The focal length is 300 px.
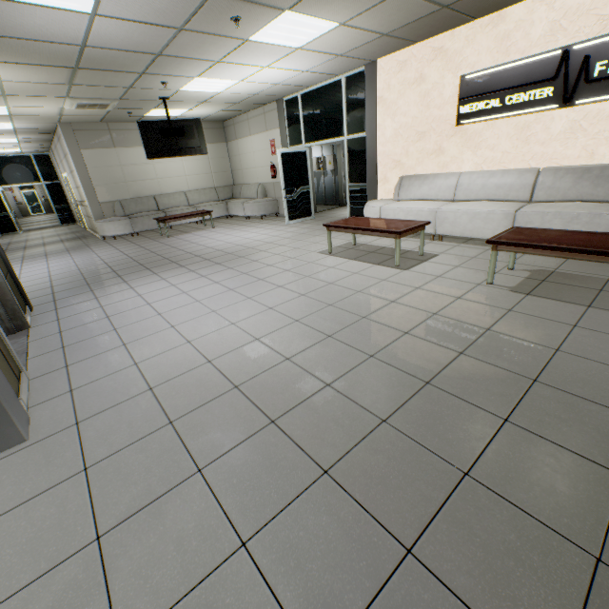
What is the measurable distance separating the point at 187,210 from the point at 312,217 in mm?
4445

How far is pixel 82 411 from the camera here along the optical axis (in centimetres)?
227

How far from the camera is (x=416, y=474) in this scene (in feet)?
5.12

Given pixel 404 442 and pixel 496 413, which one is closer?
pixel 404 442

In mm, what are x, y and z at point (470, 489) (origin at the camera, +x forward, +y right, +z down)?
(1465, 799, 890)

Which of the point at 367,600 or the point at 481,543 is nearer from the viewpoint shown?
the point at 367,600

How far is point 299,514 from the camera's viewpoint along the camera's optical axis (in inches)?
56.7

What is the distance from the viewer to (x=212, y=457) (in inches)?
70.2

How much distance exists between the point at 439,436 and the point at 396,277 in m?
2.67

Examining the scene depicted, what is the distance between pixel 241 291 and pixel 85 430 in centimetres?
247

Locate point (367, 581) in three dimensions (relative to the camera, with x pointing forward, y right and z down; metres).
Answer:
(1.18, 0.25, 1.08)

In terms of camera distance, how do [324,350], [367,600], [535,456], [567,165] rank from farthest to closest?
[567,165]
[324,350]
[535,456]
[367,600]

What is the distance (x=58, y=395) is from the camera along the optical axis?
248 cm

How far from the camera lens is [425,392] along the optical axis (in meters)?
2.09

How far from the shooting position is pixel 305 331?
303 centimetres

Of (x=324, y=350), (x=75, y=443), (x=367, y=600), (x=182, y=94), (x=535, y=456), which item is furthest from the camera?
(x=182, y=94)

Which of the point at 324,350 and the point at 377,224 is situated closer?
the point at 324,350

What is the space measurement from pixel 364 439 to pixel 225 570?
3.01 ft

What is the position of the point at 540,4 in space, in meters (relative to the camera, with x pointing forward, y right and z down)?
(4.20, 3.25, -4.14)

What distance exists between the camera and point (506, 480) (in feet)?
4.89

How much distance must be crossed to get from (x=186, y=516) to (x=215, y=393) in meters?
0.90

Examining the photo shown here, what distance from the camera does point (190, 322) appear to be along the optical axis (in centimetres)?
350

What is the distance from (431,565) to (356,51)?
23.4 feet
